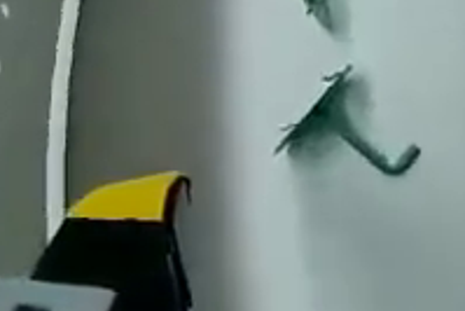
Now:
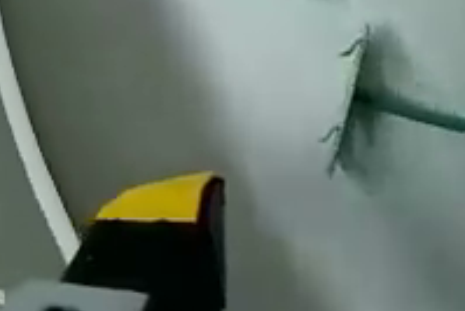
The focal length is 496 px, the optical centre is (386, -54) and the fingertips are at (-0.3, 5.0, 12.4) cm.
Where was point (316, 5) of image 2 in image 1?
[324, 37]
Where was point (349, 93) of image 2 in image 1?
[313, 106]
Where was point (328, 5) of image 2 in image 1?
[332, 41]
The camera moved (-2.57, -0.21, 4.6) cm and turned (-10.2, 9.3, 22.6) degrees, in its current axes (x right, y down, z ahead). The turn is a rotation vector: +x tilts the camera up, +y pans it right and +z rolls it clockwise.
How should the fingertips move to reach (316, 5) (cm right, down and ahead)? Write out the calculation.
Match in image 1: (324, 37)
Lens distortion: small
Without the rotation = (324, 37) rotated by (10.2, -9.3, -22.6) degrees = (267, -16)
Parallax in x = 267 - 316 = -49 px
Pixels from centre = 267 - 386 = -119 px
Depth = (focal length * move right - pixels from centre * move ahead) / parallax = (496 * (-2.57) - (-119) * 4.6) / (-49) = (-1274.72 - (-547.4)) / (-49) = -727.32 / (-49) = 14.8 cm
Right of the camera = (x - centre x) * depth / focal length = (316 - 386) * 14.8 / 496 = -2.1 cm
Down from the camera = (y - centre y) * depth / focal length = (5 - (-54)) * 14.8 / 496 = 1.8 cm
Offset = (right, down, depth) - fingertips = (-2.1, 1.8, 14.8) - (-0.3, 5.0, 12.4) = (-1.8, -3.2, 2.4) cm
Would closing now pinch that exact spot? no
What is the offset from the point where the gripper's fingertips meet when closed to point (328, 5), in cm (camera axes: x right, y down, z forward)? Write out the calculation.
Match in image 1: (332, 41)
Lens distortion: small
Without the rotation = (332, 41) rotated by (10.2, -9.3, -22.6) degrees = (277, -16)
Parallax in x = 277 - 328 = -51 px
Pixels from centre = 277 - 386 = -109 px
Depth = (focal length * move right - pixels from centre * move ahead) / parallax = (496 * (-2.57) - (-109) * 4.6) / (-51) = (-1274.72 - (-501.4)) / (-51) = -773.32 / (-51) = 15.2 cm
Right of the camera = (x - centre x) * depth / focal length = (328 - 386) * 15.2 / 496 = -1.8 cm
Down from the camera = (y - centre y) * depth / focal length = (5 - (-54)) * 15.2 / 496 = 1.8 cm
Offset = (right, down, depth) - fingertips = (-1.8, 1.8, 15.2) - (-0.3, 5.0, 12.4) = (-1.5, -3.2, 2.8) cm
Would closing now pinch that exact spot? no
